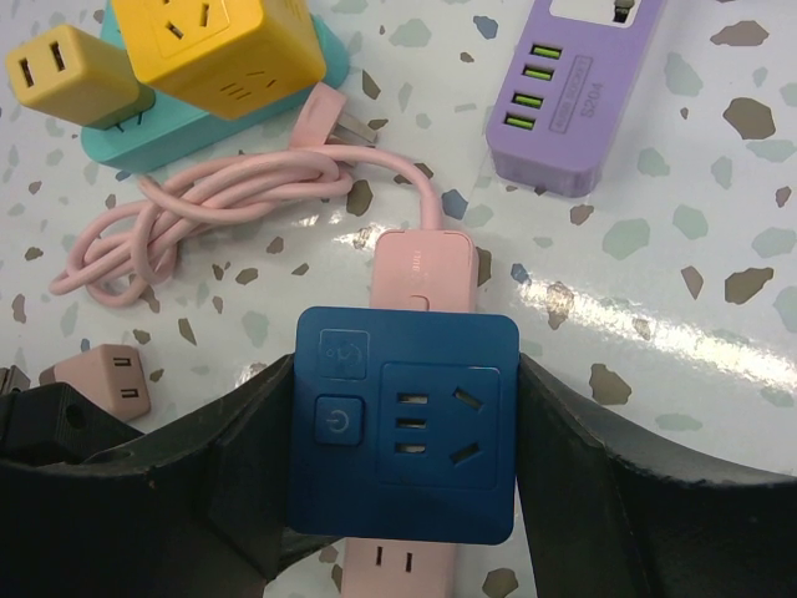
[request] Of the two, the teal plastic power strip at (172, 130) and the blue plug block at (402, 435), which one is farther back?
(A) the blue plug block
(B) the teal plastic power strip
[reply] B
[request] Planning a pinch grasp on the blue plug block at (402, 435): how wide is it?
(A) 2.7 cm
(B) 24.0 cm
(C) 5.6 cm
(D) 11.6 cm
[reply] C
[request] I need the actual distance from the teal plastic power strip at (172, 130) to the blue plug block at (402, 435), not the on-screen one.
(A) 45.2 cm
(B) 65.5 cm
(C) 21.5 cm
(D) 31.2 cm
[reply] C
